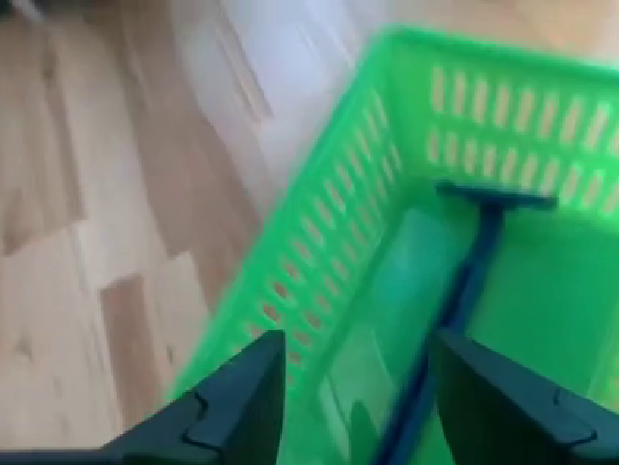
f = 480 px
The gripper's remaining advance to be level with the basket at (x=531, y=184) is 6.6 cm.
In the wrist camera image, the vertical offset of the basket at (x=531, y=184) from the gripper's pointing line is 2.5 cm up.
The lateral correction needed for the basket at (x=531, y=184) is to the right.
From the fingertips, the distance to the dark blue razor at (x=455, y=317) comes to 5.8 cm.
